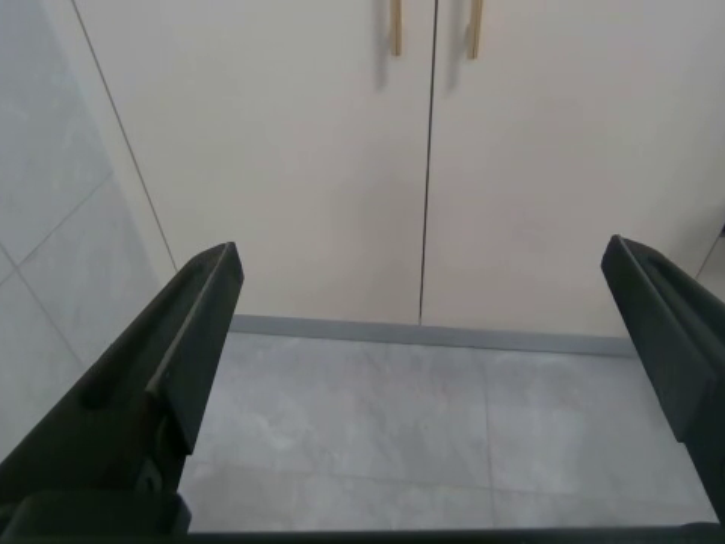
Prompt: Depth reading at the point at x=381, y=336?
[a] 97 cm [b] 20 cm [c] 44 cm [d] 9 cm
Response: [a]

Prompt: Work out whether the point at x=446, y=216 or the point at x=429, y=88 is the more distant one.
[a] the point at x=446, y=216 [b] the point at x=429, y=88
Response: [a]

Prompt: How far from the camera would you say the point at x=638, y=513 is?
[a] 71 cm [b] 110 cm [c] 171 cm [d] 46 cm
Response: [a]

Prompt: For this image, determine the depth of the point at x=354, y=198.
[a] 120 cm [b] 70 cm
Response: [b]

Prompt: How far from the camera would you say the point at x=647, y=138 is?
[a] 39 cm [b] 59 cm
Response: [b]

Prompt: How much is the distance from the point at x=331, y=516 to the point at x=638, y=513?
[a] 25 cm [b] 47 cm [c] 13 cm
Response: [b]

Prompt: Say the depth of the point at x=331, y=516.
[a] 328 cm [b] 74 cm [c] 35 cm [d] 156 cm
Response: [b]

